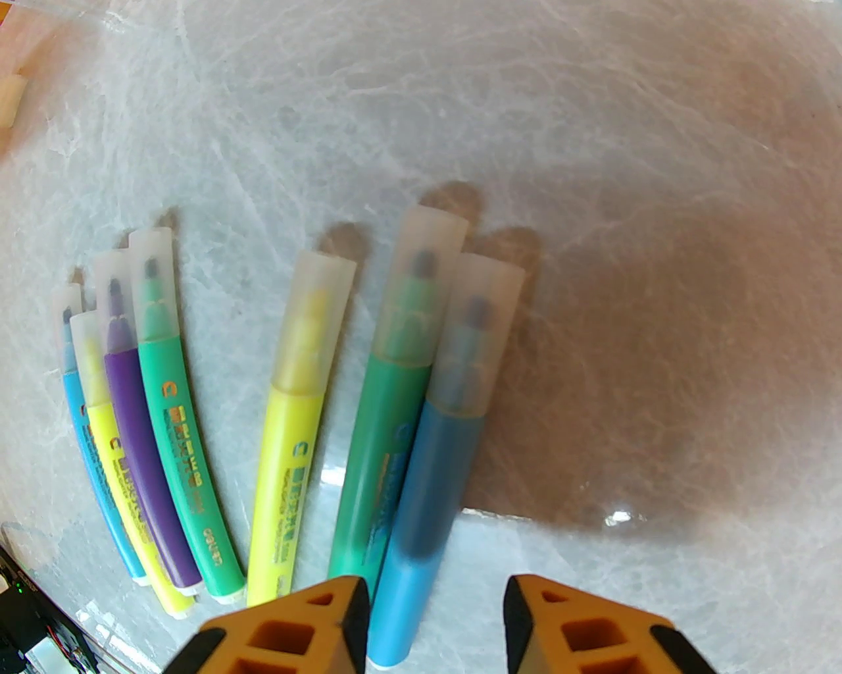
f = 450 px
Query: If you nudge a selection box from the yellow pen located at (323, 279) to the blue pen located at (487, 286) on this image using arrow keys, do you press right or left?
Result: right
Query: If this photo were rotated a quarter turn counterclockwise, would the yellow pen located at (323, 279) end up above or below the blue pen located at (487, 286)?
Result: below
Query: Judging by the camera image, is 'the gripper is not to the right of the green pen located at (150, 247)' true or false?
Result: false
